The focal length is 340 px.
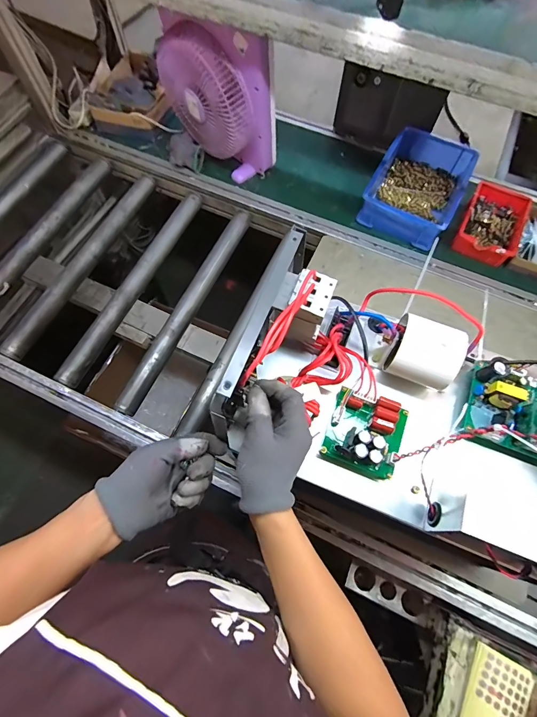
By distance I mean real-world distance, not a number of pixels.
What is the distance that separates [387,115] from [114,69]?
0.813 m

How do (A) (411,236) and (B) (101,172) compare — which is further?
(B) (101,172)

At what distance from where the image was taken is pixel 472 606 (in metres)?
0.576

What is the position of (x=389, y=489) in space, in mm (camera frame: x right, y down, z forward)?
(161, 173, 452)

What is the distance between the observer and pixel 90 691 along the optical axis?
17.3 cm

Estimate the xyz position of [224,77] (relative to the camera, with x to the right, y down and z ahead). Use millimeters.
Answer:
(-93, -592, 716)

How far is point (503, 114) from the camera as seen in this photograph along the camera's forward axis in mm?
1035

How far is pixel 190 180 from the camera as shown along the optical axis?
0.959m

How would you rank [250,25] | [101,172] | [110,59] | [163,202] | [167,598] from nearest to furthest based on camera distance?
[167,598], [250,25], [101,172], [110,59], [163,202]

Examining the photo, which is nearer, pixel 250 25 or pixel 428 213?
pixel 250 25

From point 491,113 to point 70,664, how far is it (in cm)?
149.8

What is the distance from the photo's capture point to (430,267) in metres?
0.833

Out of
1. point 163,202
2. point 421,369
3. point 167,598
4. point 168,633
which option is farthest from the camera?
point 163,202

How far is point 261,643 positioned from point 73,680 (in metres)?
0.120

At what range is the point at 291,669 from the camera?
239 millimetres

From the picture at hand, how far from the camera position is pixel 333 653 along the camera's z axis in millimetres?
285

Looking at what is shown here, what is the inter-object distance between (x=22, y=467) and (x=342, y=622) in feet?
4.624

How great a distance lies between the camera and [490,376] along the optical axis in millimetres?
417

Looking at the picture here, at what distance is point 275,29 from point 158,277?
836mm

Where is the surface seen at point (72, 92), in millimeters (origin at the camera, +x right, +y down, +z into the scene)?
(-590, -801, 1024)

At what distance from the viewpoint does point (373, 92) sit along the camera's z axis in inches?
35.01

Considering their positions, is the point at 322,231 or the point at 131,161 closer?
the point at 322,231

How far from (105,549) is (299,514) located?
0.381 meters
